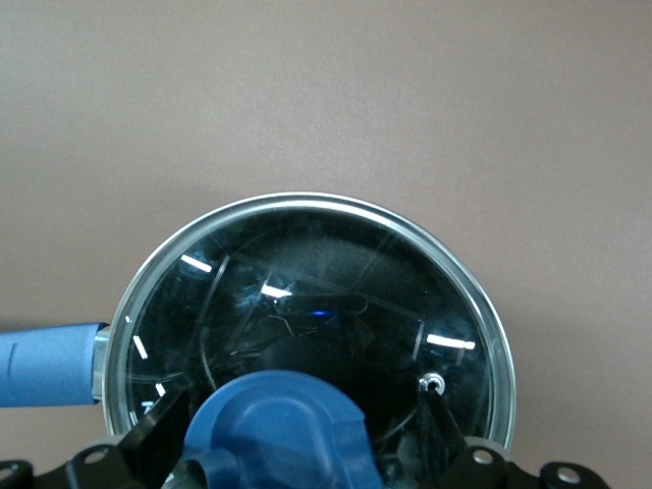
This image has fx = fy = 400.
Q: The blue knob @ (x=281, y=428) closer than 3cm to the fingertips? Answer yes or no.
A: no
